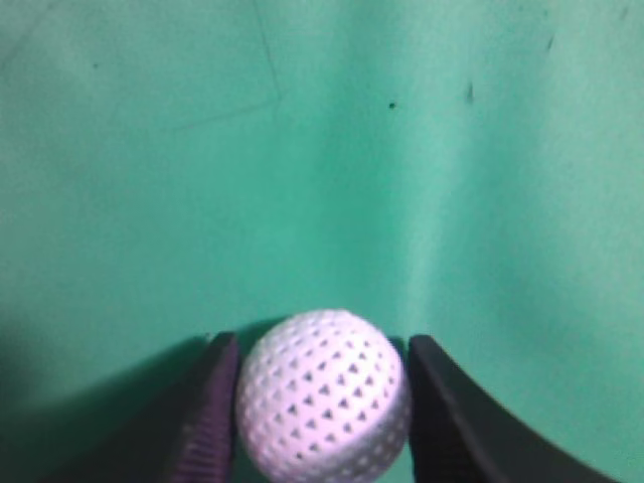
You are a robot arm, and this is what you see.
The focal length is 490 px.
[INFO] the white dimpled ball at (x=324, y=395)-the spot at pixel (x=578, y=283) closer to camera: The white dimpled ball at (x=324, y=395).
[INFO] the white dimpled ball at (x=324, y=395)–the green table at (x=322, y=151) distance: 7 cm.
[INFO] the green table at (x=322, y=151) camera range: 14 cm.
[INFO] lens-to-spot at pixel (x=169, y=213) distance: 14 cm.
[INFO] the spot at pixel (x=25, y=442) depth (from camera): 15 cm.
